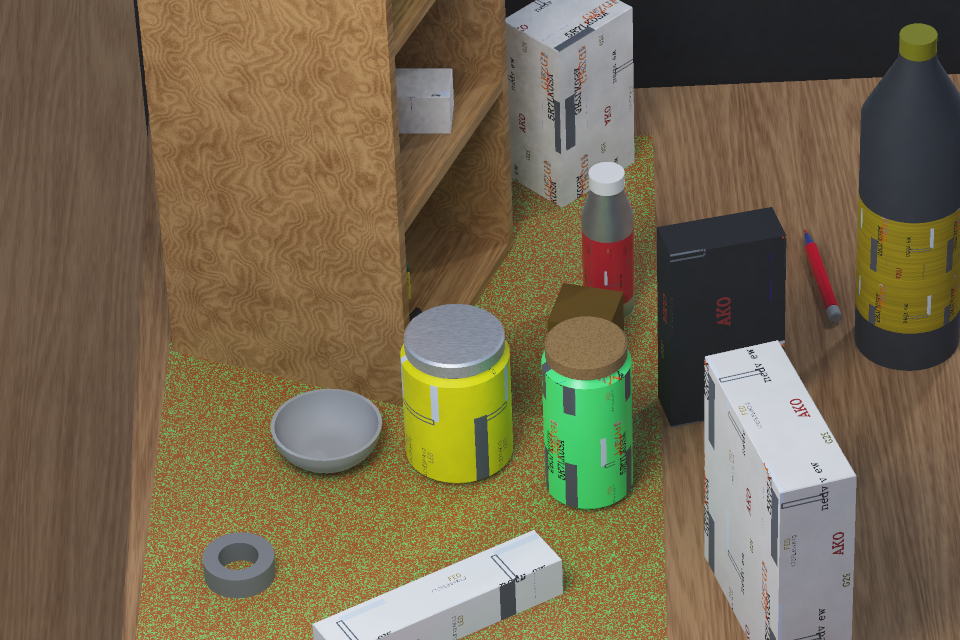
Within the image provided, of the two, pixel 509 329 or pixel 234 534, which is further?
pixel 509 329

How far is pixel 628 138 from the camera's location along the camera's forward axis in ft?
12.238

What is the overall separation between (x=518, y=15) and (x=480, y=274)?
0.228 meters

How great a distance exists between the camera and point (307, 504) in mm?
3409

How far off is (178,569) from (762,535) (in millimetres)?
491

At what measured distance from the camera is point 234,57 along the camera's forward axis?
333.9cm

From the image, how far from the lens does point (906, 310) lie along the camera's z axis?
3.477m

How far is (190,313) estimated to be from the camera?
11.588 ft

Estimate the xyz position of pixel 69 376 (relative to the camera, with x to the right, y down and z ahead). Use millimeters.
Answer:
(-461, 64, 4742)

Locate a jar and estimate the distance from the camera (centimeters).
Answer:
(587,413), 332.2 centimeters

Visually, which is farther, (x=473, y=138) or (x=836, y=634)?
(x=473, y=138)

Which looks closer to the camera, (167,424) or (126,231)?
(167,424)

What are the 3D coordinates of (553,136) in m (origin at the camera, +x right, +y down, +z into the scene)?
(0.064, -0.159, 3.663)

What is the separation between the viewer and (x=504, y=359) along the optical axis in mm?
3374

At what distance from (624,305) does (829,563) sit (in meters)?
0.487

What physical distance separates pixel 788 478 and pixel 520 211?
2.181 feet

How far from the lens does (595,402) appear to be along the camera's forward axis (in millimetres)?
3316

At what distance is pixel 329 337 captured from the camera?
348.5 centimetres
